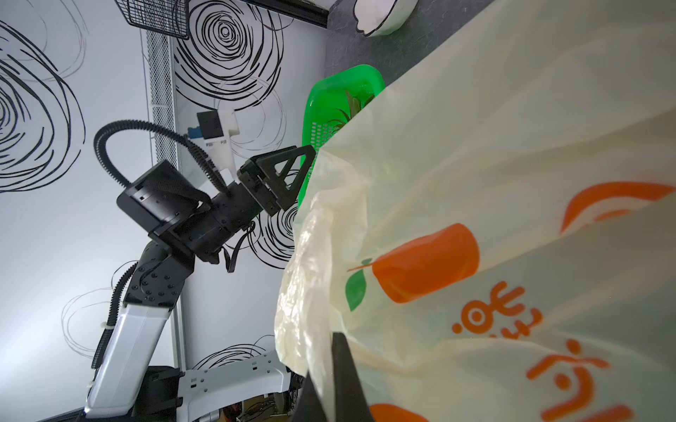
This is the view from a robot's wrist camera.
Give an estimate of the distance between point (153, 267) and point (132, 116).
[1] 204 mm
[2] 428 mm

2

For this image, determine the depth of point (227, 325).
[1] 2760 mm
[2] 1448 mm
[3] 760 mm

3

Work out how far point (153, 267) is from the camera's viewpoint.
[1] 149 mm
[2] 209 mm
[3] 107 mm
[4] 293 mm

4

